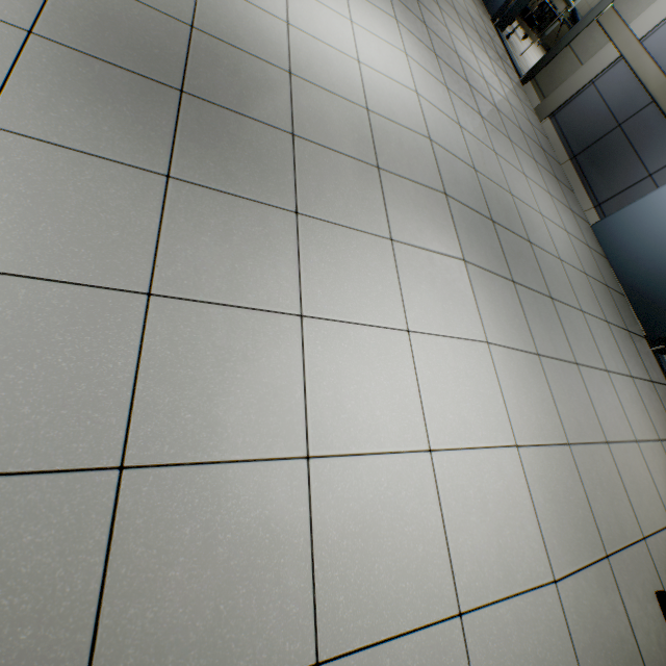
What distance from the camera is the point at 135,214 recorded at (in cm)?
112

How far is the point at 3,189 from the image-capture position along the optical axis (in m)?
0.97

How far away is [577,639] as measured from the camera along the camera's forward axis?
124 centimetres

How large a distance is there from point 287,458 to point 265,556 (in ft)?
0.83

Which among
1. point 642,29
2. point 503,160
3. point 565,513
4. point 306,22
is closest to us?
point 565,513

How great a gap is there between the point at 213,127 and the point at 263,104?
0.36 metres

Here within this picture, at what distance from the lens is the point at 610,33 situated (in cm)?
416

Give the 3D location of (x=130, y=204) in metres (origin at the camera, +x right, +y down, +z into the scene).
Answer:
(-0.68, -0.43, 1.12)

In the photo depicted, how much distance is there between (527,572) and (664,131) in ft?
15.8

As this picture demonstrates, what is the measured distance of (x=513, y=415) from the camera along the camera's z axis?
157 cm

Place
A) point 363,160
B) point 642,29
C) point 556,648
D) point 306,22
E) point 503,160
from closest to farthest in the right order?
1. point 556,648
2. point 363,160
3. point 306,22
4. point 503,160
5. point 642,29

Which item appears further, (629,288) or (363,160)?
(629,288)

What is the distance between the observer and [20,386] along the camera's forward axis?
2.66ft

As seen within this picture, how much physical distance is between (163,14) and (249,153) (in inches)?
33.2

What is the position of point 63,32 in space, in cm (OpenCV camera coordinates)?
(-103, -115, 128)

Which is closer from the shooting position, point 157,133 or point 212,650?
point 212,650

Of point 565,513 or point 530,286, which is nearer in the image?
point 565,513

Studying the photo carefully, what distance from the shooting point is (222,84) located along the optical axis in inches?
61.4

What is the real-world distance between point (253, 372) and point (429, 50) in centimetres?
357

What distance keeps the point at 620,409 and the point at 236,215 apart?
9.18 ft

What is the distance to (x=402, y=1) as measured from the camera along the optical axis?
3189 mm

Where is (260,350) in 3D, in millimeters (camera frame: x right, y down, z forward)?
(-244, 58, 1125)

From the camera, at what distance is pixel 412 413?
1.30 m
